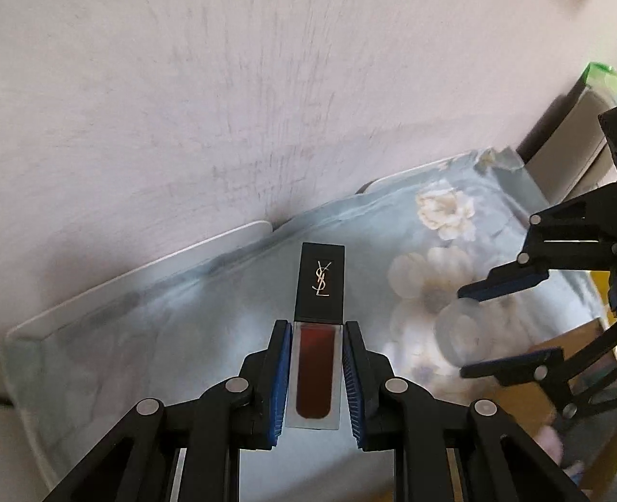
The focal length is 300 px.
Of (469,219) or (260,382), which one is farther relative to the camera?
(469,219)

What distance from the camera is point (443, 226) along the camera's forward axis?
34.3 cm

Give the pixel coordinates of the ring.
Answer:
[448,346]

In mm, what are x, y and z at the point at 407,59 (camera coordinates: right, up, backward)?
(76, 152, -189)

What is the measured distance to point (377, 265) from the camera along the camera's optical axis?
29.9cm

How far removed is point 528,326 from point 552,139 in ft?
1.408

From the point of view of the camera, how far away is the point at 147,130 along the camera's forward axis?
0.135 m

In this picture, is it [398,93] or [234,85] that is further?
[398,93]

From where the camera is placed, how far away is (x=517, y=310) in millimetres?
309

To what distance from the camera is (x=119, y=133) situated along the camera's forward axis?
0.124 metres

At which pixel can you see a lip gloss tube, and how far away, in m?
[314, 374], 0.120 m

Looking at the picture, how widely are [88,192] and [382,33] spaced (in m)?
0.210

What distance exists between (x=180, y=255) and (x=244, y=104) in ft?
0.453

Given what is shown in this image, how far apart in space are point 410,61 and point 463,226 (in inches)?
9.35

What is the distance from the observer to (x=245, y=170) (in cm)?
21.0

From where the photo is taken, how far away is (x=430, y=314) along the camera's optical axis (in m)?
0.285

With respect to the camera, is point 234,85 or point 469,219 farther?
point 469,219

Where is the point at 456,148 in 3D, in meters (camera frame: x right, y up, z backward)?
(0.216, 0.154, -0.379)

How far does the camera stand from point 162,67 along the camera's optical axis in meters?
0.110
